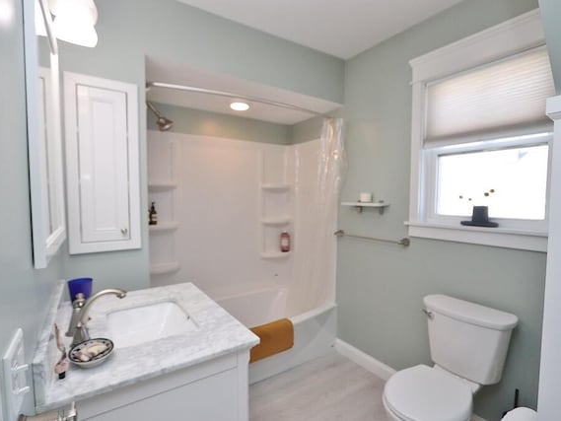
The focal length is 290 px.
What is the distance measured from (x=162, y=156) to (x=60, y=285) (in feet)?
5.10

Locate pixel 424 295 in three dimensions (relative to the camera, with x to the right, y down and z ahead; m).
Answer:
(0.96, 0.57, 1.87)

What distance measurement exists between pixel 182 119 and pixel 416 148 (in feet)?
6.83

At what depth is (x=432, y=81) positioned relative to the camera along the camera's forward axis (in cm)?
182

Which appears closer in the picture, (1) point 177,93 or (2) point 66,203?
(2) point 66,203

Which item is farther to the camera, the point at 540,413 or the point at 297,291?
the point at 297,291

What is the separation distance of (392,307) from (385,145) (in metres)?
1.21

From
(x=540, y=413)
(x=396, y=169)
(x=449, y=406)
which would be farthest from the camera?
(x=396, y=169)

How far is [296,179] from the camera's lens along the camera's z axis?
10.6 ft

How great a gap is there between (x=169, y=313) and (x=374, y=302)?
4.96 feet

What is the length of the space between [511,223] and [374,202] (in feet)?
2.90

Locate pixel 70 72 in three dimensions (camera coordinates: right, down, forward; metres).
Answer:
(-1.08, -0.71, 1.53)

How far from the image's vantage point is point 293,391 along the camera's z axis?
80.4 inches

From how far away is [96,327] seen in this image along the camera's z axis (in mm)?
1289

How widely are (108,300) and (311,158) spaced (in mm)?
2130

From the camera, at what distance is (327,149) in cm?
252

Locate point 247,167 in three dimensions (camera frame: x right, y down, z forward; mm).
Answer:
(-346, -472, 3132)

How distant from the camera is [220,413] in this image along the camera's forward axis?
109 cm

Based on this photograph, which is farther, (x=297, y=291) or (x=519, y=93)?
(x=297, y=291)

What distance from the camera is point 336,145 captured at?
8.01 feet

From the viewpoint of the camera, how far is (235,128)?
9.94ft

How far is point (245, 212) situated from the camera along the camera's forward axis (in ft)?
10.4

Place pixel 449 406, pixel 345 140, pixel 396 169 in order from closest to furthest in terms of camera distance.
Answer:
pixel 449 406 < pixel 396 169 < pixel 345 140
